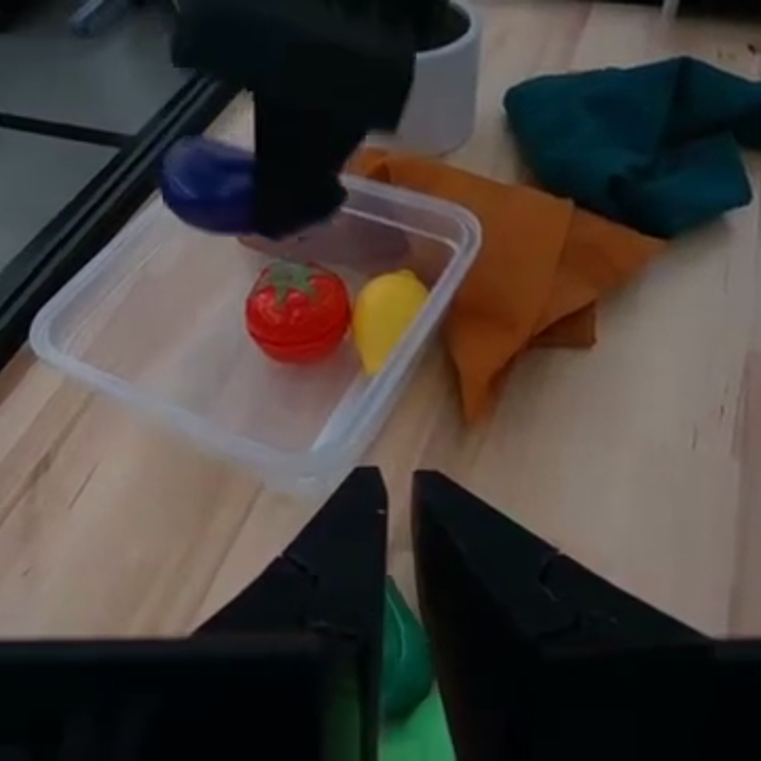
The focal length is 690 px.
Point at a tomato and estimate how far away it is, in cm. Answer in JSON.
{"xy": [297, 311], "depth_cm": 33.4}
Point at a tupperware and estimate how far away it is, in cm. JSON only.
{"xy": [163, 347], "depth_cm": 39.3}
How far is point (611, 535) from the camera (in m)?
0.299
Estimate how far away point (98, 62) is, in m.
2.689
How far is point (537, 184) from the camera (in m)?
0.445
